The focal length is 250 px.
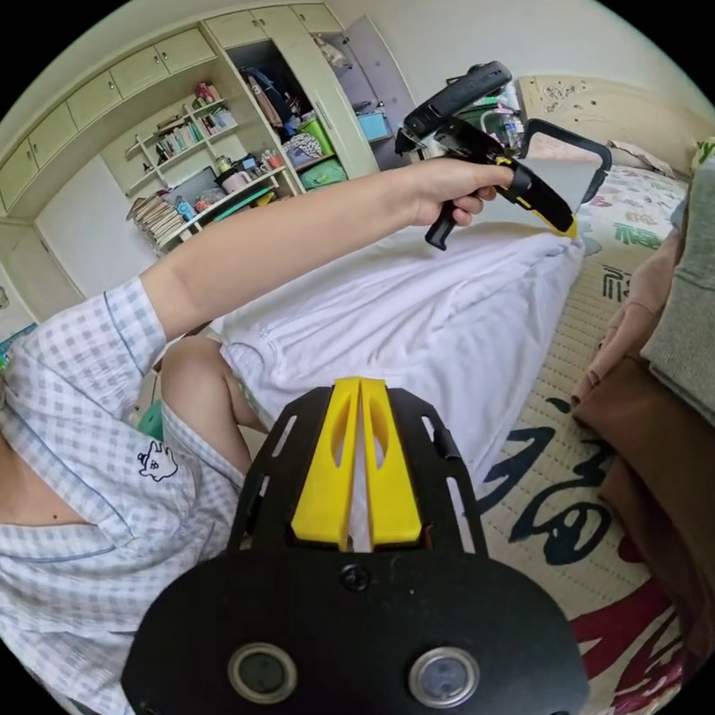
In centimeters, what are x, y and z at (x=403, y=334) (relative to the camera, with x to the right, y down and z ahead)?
(4.2, -2.2, 22.8)

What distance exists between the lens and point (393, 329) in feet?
0.794

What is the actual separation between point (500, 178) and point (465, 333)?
0.560 feet

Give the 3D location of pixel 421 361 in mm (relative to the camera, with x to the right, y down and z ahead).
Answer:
(53, 2, 203)

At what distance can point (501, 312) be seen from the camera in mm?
212

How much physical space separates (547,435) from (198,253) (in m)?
0.331

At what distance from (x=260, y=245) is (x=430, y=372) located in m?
0.190

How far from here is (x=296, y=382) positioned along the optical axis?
0.251 meters

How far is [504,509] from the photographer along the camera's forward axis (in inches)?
4.80

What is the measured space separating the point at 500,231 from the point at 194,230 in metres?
2.439

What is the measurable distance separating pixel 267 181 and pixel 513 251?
100.47 inches

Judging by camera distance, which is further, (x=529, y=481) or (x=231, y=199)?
(x=231, y=199)

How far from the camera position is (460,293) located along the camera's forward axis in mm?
240

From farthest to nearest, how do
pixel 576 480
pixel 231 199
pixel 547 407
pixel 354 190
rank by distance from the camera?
pixel 231 199 → pixel 354 190 → pixel 547 407 → pixel 576 480

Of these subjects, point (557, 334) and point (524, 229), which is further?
point (524, 229)

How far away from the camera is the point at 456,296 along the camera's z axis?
0.238 m

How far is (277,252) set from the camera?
223mm

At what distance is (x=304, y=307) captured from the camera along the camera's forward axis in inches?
14.24

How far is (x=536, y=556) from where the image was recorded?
0.313ft

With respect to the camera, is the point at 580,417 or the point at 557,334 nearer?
the point at 580,417

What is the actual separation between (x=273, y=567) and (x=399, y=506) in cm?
3.6

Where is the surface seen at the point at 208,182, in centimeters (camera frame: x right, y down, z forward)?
(-144.4, -175.4, 191.5)

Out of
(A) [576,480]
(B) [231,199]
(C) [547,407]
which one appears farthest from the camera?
(B) [231,199]
